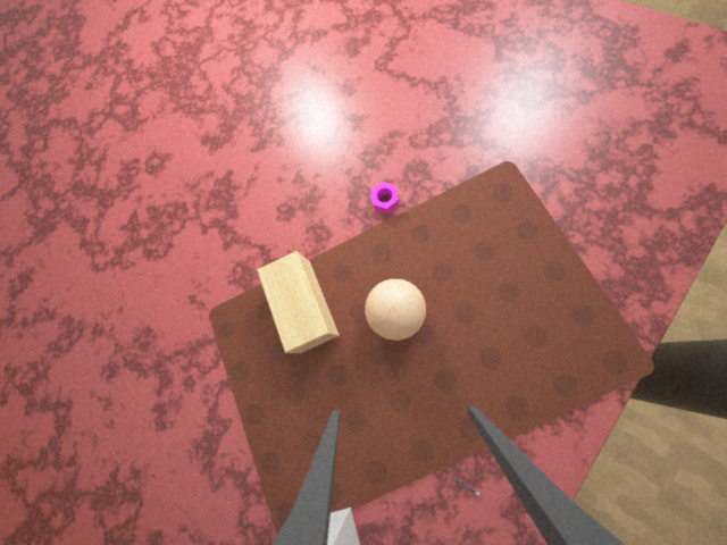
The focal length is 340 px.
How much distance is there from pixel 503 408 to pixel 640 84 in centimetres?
43.1

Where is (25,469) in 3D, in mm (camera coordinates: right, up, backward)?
(-442, -258, -439)

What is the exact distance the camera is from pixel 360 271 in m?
0.421

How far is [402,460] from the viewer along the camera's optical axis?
0.364 meters

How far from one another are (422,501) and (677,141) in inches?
19.79

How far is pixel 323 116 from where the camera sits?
48.8 centimetres

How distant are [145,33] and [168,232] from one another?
0.393 meters

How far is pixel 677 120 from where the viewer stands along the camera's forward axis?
1.313 feet

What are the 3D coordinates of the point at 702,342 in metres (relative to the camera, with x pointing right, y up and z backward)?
(0.405, -0.083, -0.401)

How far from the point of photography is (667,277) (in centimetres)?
36.3

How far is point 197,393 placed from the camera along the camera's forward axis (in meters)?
0.423

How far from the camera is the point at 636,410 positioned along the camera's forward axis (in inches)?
42.24

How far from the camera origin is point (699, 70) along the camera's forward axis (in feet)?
1.344

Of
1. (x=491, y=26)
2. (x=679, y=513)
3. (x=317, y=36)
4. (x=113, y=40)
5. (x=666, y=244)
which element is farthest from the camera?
(x=679, y=513)

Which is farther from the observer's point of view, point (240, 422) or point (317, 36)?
point (317, 36)

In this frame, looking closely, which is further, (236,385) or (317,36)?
(317,36)

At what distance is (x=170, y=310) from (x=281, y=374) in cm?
18.4
